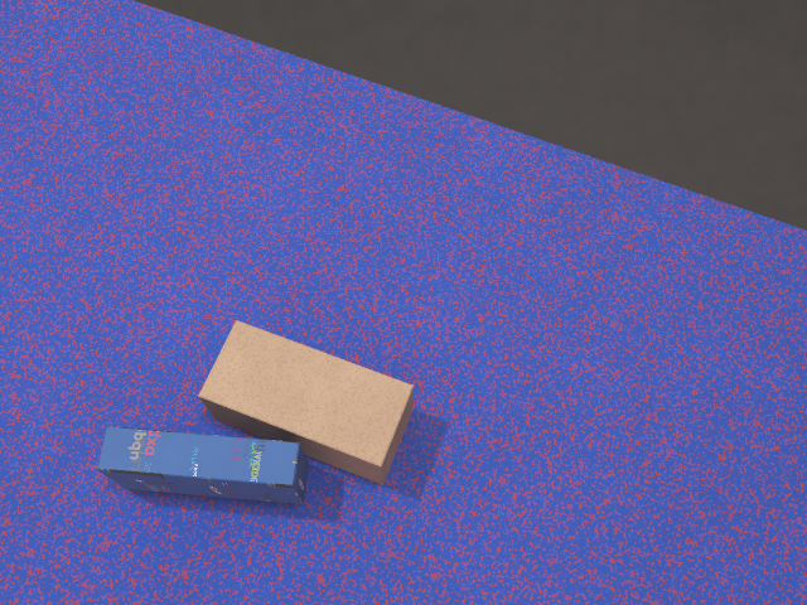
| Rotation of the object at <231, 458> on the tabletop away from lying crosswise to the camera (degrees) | 5 degrees |
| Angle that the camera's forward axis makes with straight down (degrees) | 23 degrees |
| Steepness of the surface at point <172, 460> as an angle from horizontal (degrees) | 0 degrees |
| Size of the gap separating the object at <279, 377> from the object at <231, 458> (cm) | 0.5 cm |
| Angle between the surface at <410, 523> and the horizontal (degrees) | 0 degrees |
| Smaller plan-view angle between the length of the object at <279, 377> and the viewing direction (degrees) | 69 degrees |
